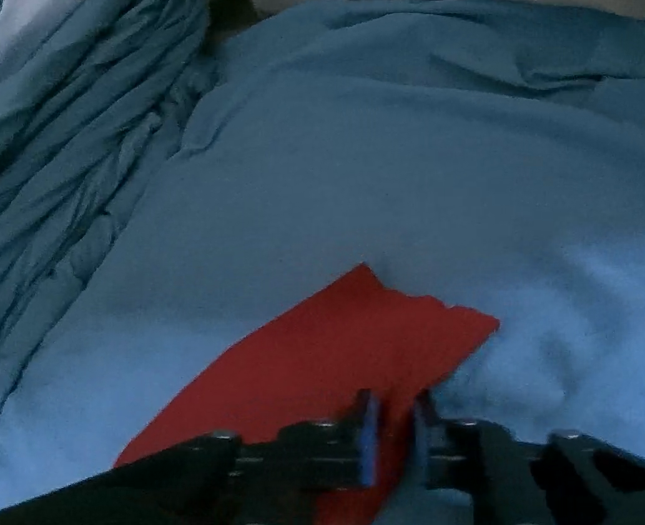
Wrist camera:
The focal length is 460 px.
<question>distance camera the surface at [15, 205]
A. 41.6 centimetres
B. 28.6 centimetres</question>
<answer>B. 28.6 centimetres</answer>
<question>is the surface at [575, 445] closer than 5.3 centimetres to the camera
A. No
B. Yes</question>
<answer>A. No</answer>
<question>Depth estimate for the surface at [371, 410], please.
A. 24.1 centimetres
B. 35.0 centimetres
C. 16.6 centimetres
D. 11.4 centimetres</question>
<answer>D. 11.4 centimetres</answer>
